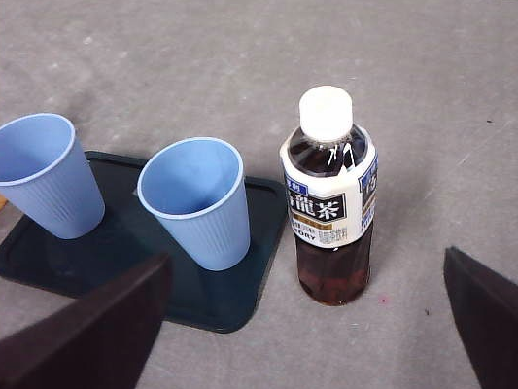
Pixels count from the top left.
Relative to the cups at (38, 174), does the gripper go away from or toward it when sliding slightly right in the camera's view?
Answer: away from
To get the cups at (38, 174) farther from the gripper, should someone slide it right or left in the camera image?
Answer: left
